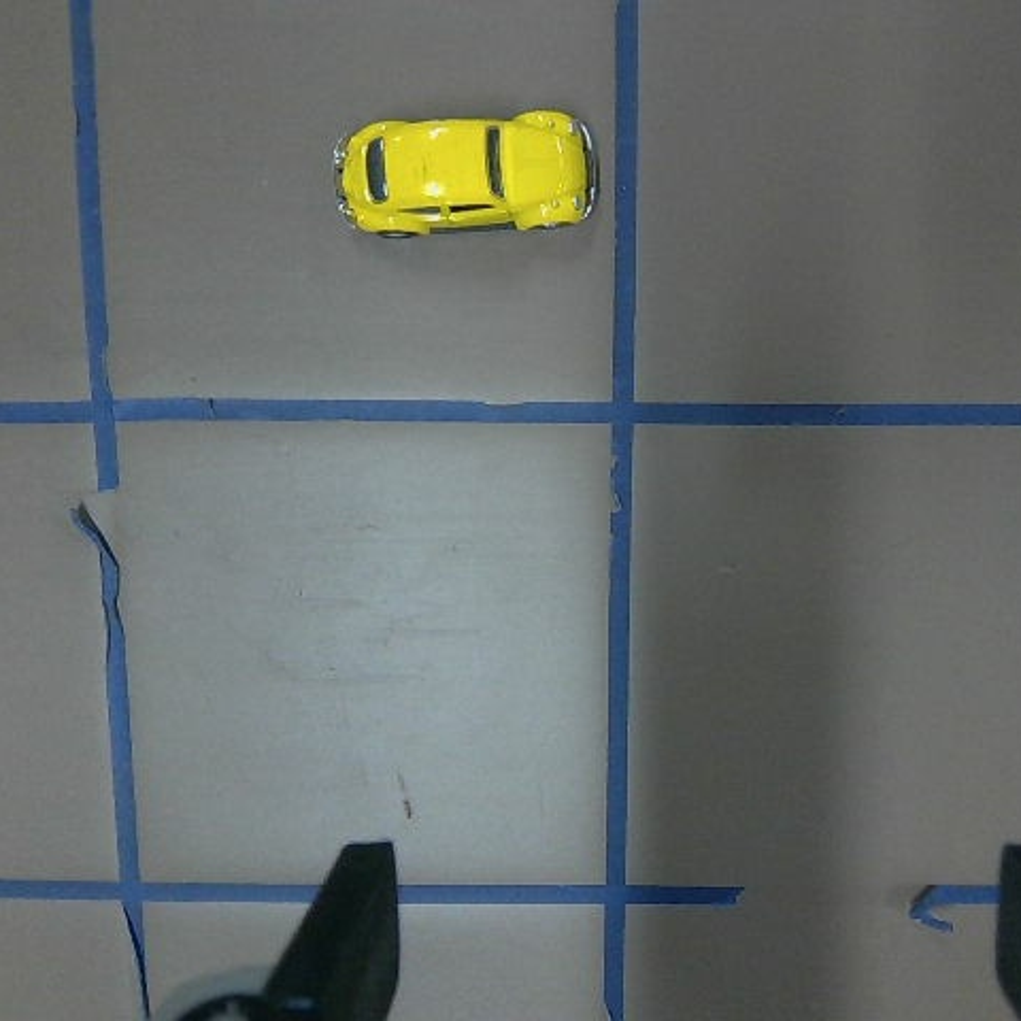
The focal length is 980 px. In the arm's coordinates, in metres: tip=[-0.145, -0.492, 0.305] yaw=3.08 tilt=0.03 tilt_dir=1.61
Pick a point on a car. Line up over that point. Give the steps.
Car: at (411, 179)
Where the gripper would land: (639, 550)
Offset right in the picture: about -0.095 m
Offset up in the picture: about 0.164 m
Picture right, in the arm's axes = (cos(yaw), sin(yaw)) = (cos(3.08), sin(3.08)) = (-0.998, 0.062)
Picture up, in the arm's axes = (-sin(yaw), cos(yaw)) = (-0.062, -0.998)
Move = offset right * picture right + offset up * picture up = -0.095 * (-0.998, 0.062) + 0.164 * (-0.062, -0.998) = (0.085, -0.170) m
Target = tip + move = (-0.145, -0.492) + (0.085, -0.170) = (-0.060, -0.662) m
Distance to move = sqrt(0.085^2 + (-0.170)^2) = 0.190 m
Already lined up (within 0.02 m)? 0.190 >= 0.02, so no
